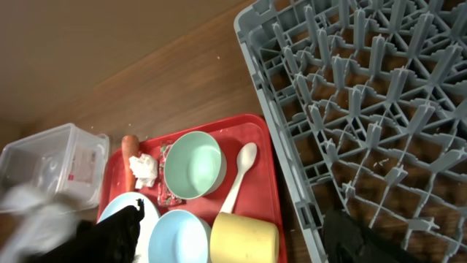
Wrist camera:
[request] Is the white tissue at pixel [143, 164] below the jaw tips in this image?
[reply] No.
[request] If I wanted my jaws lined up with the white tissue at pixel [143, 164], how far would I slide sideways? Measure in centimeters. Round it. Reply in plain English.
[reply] Lining my fingers up with the white tissue at pixel [143, 164] takes a sideways move of 18 cm to the left.
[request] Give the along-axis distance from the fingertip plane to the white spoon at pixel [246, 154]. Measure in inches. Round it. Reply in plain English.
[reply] The white spoon at pixel [246, 154] lies ahead of the gripper tips, along the gripper axis, by 11 in.
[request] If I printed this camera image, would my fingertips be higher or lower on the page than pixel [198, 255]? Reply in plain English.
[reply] In the camera image, the fingertips appear higher than pixel [198, 255].
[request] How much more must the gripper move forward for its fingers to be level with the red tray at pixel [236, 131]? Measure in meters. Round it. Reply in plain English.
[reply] Projected onto the approach axis, the distance from the fingertips to the red tray at pixel [236, 131] comes to 0.33 m.
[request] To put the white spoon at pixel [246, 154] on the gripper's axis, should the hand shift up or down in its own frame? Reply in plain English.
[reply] In the gripper's own frame, pointing straight at the white spoon at pixel [246, 154] requires the gripper to move down.
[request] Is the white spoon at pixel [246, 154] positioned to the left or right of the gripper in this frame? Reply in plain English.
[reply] The white spoon at pixel [246, 154] lies to the gripper's right.
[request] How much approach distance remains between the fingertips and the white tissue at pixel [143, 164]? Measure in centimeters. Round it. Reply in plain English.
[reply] The remaining forward travel before the fingers are even with the white tissue at pixel [143, 164] is 33 cm.
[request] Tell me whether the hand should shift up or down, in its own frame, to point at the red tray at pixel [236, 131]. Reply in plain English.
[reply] For pointing at the red tray at pixel [236, 131], the required vertical shift in the tool frame is down.
